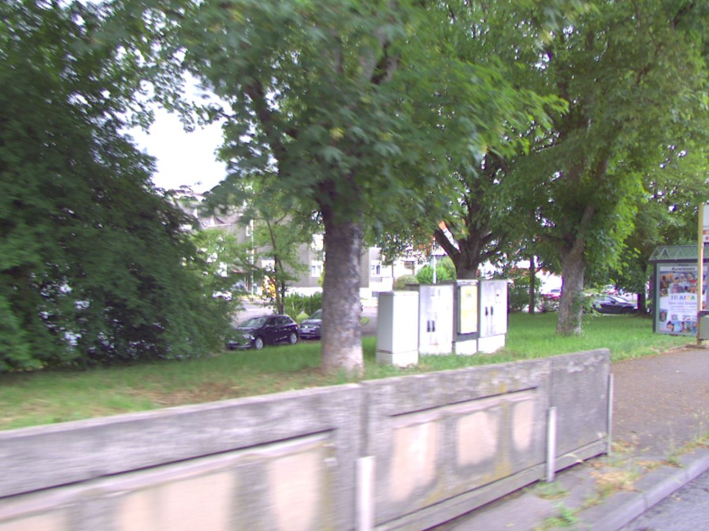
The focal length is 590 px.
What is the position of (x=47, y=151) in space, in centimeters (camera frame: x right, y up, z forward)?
(-417, 151, 757)

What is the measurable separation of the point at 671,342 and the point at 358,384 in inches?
449

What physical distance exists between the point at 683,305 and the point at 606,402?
41.3 ft

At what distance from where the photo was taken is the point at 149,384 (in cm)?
681

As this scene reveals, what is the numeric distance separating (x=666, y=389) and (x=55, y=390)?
824 cm

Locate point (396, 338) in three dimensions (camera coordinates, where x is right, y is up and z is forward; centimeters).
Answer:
(60, -104, 878)

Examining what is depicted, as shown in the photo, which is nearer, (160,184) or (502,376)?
(502,376)

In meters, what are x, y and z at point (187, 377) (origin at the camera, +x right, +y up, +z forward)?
(-2.17, -1.40, 7.36)

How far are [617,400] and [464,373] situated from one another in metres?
1.87

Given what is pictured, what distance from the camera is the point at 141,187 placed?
1159 cm

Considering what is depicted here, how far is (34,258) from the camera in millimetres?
7341

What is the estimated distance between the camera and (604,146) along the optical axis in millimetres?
14016

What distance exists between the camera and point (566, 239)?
1593 centimetres

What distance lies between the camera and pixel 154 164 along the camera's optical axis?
477 inches

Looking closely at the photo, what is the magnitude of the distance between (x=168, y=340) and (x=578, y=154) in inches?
459

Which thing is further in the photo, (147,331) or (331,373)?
(147,331)

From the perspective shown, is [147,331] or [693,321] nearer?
[147,331]

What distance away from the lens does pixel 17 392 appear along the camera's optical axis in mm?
5777

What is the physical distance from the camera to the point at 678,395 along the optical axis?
28.2 ft

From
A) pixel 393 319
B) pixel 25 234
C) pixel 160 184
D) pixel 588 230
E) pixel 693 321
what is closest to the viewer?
pixel 25 234

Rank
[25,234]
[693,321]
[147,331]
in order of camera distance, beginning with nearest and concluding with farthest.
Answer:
[25,234]
[147,331]
[693,321]

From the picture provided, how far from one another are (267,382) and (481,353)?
4890 mm

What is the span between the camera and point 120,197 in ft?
31.9
